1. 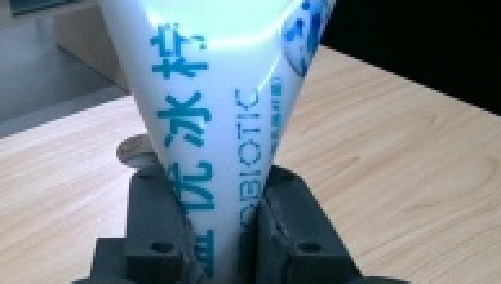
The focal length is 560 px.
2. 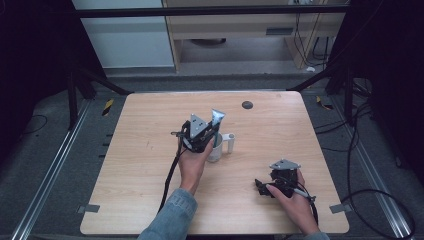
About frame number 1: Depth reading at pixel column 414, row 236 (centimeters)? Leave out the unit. 34.9
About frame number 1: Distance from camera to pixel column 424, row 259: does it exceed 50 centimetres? No.
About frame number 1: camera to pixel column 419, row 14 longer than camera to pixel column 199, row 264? Yes.
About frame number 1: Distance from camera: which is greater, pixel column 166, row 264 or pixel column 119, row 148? pixel column 119, row 148
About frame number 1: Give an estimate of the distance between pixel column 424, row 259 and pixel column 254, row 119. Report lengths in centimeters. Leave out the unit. 27.1
